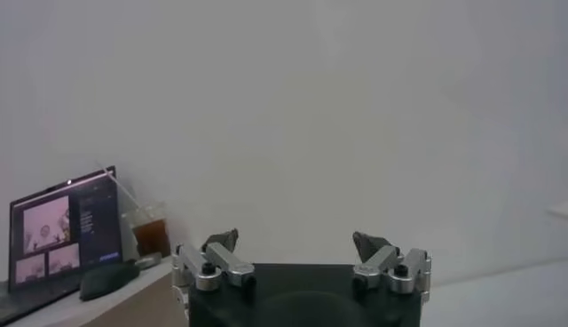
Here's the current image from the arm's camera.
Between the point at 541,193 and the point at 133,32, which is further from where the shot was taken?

the point at 133,32

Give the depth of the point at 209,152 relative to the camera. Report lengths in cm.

roughly 71.3 centimeters

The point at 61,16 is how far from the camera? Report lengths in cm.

roughly 83.3 centimeters

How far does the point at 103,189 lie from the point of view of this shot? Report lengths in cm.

roughly 77.0 centimeters

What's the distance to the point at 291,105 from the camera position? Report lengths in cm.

roughly 65.7 centimeters

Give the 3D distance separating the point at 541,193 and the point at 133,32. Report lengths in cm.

roughly 99.4 centimeters

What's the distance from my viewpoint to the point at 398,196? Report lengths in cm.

roughly 60.1 centimeters

